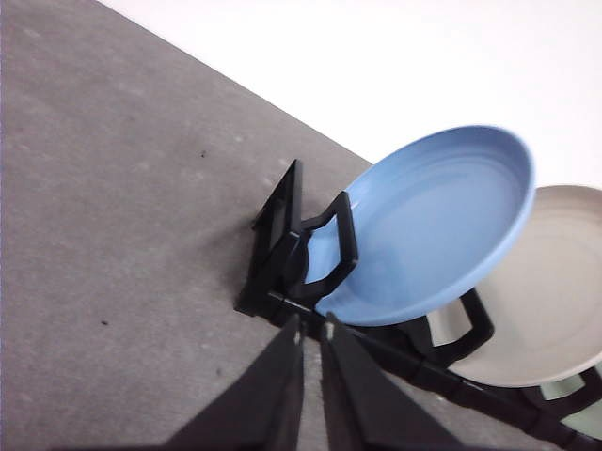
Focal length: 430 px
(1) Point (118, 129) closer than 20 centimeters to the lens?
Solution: no
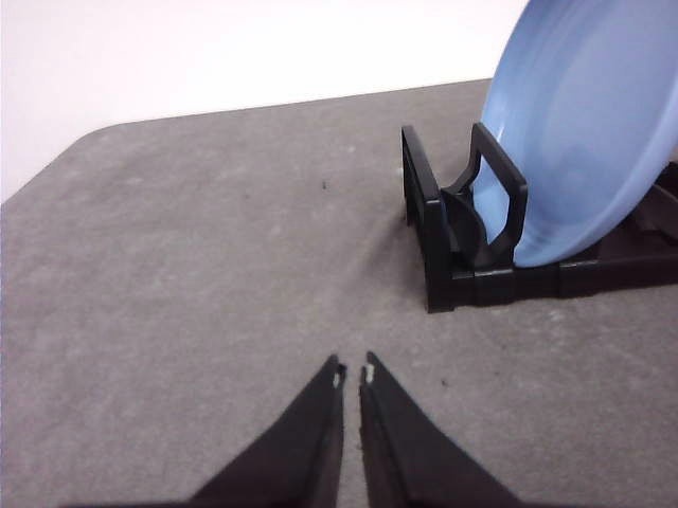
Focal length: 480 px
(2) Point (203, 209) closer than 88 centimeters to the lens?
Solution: yes
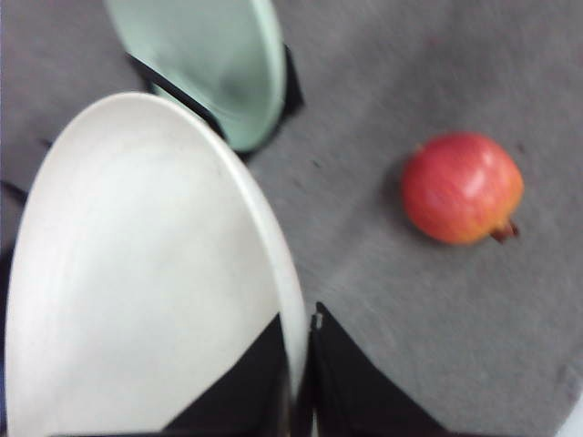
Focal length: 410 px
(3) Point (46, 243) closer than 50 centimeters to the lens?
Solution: yes
